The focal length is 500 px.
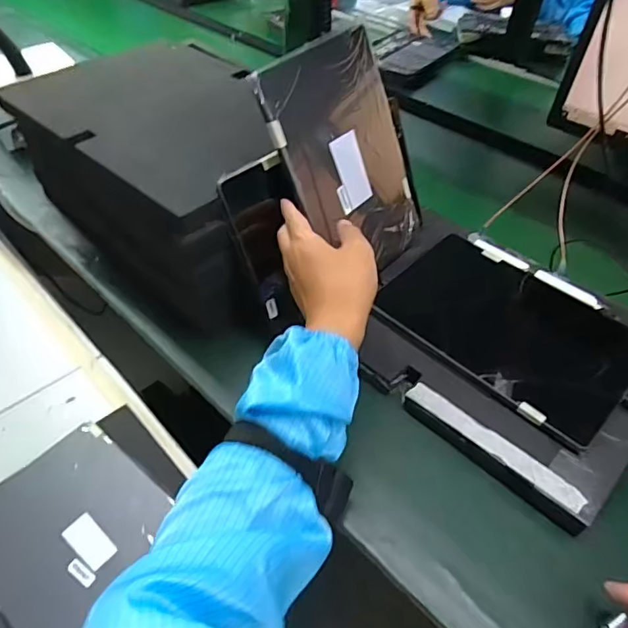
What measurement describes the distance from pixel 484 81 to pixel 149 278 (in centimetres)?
92.1

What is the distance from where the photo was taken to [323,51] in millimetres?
475

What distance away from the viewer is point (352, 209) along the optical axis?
21.08 inches

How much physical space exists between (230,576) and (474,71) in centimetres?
116.5

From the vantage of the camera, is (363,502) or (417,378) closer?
(363,502)

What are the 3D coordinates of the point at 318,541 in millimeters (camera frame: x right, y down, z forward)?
(3, 150, 328)

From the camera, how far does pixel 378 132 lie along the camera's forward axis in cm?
54.8

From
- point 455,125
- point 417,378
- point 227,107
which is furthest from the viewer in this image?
point 455,125

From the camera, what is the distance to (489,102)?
1130mm

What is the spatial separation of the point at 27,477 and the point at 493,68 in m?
1.157

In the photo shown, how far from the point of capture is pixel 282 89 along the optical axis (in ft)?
1.468

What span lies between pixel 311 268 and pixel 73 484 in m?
0.370

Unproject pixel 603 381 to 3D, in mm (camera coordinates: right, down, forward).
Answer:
(381, 89, 651)

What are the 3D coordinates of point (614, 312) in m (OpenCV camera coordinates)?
(0.330, -0.002, 0.546)

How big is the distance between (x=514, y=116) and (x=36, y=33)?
1087 millimetres

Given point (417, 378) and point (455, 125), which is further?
point (455, 125)

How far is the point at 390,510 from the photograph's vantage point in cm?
44.0

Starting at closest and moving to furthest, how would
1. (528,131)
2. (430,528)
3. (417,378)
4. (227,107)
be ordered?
(430,528)
(417,378)
(227,107)
(528,131)

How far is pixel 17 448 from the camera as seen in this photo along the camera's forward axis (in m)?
0.605

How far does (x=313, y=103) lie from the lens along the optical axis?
47.7cm

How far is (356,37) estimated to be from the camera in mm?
501

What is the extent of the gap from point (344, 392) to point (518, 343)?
45.3 cm

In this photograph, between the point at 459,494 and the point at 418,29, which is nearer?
the point at 459,494
